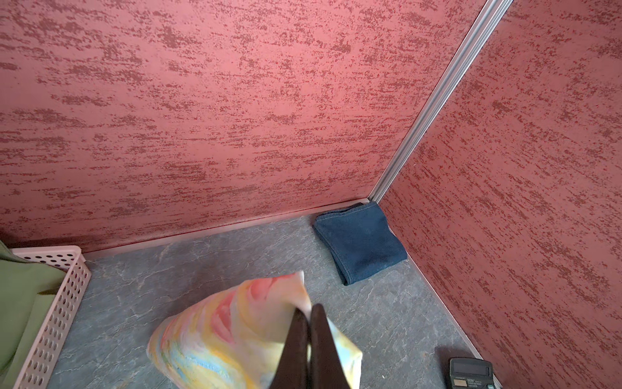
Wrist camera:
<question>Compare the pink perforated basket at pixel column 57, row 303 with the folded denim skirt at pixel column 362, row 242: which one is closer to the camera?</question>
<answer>pink perforated basket</answer>
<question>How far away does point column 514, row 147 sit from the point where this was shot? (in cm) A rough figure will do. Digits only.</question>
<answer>50</answer>
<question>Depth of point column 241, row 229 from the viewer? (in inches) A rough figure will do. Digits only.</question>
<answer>25</answer>
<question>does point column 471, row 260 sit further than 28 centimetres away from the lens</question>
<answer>Yes</answer>
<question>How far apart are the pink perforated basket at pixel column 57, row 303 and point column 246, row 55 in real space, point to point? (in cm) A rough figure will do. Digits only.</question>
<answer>50</answer>
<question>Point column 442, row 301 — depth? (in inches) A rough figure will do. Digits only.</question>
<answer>28</answer>
